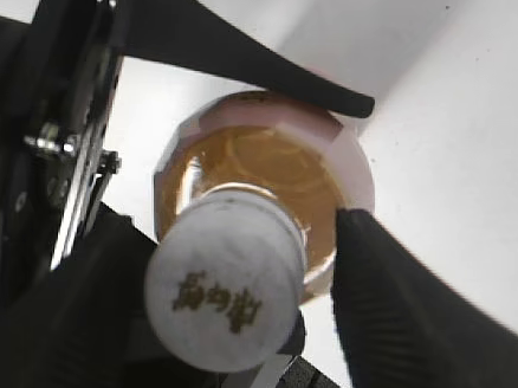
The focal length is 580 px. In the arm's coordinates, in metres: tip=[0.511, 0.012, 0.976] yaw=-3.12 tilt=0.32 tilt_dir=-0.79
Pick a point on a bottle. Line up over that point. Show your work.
Bottle: pixel (254, 174)
Spot straight below the gripper: (235, 256)
Offset right in the image ≈ -0.001 m
Offset up in the image ≈ 0.011 m
Image right, in the arm's axes = (cos(yaw), sin(yaw)) = (cos(-3.12), sin(-3.12)) = (-1.000, -0.022)
Image up, in the arm's axes = (-sin(yaw), cos(yaw)) = (0.022, -1.000)
Move = offset right × image right + offset up × image up = -0.001 × (-1.000, -0.022) + 0.011 × (0.022, -1.000) = (0.001, -0.011) m
New position = tip + move = (0.511, 0.012) + (0.001, -0.011) = (0.512, 0.001) m
Distance to move = √(0.001² + (-0.011)²) = 0.011 m
Lined up already (within 0.02 m)? 0.011 < 0.02, so yes
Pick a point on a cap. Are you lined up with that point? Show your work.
Cap: pixel (226, 271)
Spot straight below the gripper: (235, 256)
Offset right in the image ≈ 0.002 m
Offset up in the image ≈ 0.005 m, after correcting for the viewing angle (in raw pixels, the point is below the landing spot)
Image right, in the arm's axes = (cos(yaw), sin(yaw)) = (cos(-3.12), sin(-3.12)) = (-1.000, -0.022)
Image up, in the arm's axes = (-sin(yaw), cos(yaw)) = (0.022, -1.000)
Move = offset right × image right + offset up × image up = 0.002 × (-1.000, -0.022) + 0.005 × (0.022, -1.000) = (-0.002, -0.005) m
New position = tip + move = (0.511, 0.012) + (-0.002, -0.005) = (0.509, 0.007) m
Distance to move = √((-0.002)² + (-0.005)²) = 0.005 m
Lined up (within 0.02 m)? 0.005 < 0.02, so yes
